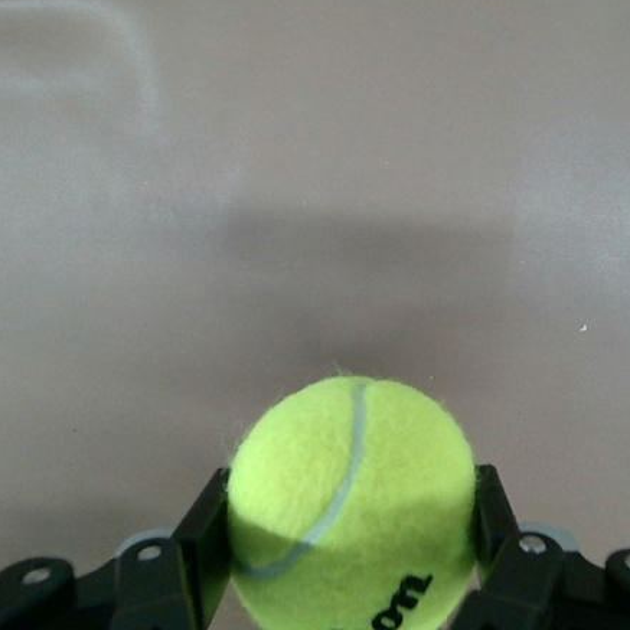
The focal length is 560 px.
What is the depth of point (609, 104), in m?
0.351
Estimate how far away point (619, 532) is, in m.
0.371
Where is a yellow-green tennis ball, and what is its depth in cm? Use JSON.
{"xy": [352, 479], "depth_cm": 12.8}
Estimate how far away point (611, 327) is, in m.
0.362
